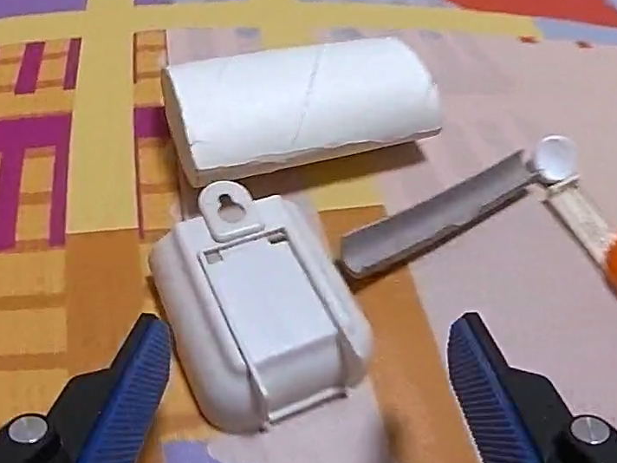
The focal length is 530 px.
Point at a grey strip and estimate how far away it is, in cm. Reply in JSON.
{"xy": [436, 224], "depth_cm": 18.2}
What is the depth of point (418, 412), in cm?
14.8
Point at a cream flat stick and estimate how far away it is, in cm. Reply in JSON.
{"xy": [583, 215], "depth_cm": 21.1}
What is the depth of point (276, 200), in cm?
16.2
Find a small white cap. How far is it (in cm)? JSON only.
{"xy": [557, 154], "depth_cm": 21.5}
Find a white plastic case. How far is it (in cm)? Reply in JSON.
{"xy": [263, 310], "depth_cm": 13.9}
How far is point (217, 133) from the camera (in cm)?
17.1
